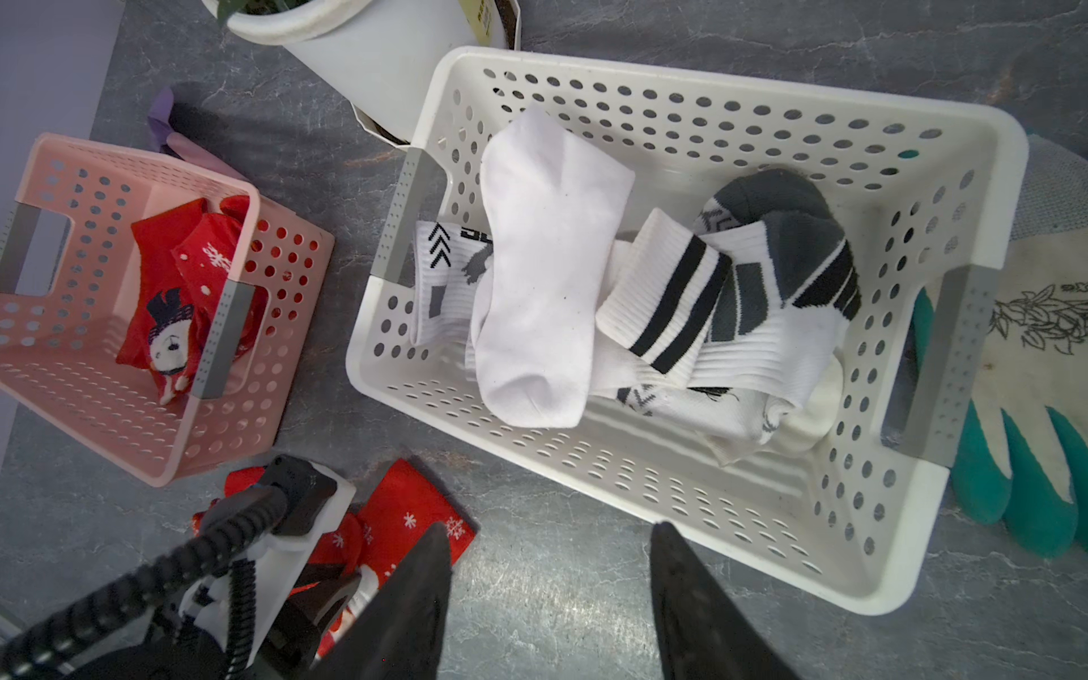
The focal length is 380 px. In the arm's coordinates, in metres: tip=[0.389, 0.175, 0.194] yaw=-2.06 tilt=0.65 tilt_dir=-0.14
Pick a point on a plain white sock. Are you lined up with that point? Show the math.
Plain white sock: at (553, 185)
Going straight down, the gripper lands at: (606, 457)
Gap right in the image ≈ -0.025 m
Gap up in the image ≈ 0.147 m
Image right, in the arm's axes = (cos(yaw), sin(yaw)) = (cos(-2.06), sin(-2.06)) = (-0.470, -0.883)
Image up, in the arm's axes = (-sin(yaw), cos(yaw)) = (0.883, -0.470)
Move = gap right · image right + gap up · image up = -0.025 · (-0.470, -0.883) + 0.147 · (0.883, -0.470) = (0.142, -0.047) m
Goal = tip + move = (0.389, 0.175) + (0.142, -0.047) = (0.531, 0.128) m
Distance to move = √(0.142² + (-0.047)²) = 0.150 m
Lined up (within 0.02 m)? 0.150 ≥ 0.02, so no
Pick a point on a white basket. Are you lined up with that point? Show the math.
White basket: at (916, 166)
Going straight down, the gripper lands at: (606, 457)
Gap right in the image ≈ 0.162 m
Gap up in the image ≈ 0.144 m
Image right, in the arm's axes = (cos(yaw), sin(yaw)) = (cos(-2.06), sin(-2.06)) = (-0.470, -0.883)
Image up, in the arm's axes = (-sin(yaw), cos(yaw)) = (0.883, -0.470)
Move = gap right · image right + gap up · image up = 0.162 · (-0.470, -0.883) + 0.144 · (0.883, -0.470) = (0.051, -0.211) m
Goal = tip + move = (0.389, 0.175) + (0.051, -0.211) = (0.440, -0.036) m
Distance to move = √(0.051² + (-0.211)²) = 0.217 m
Lined up (within 0.02 m)? 0.217 ≥ 0.02, so no
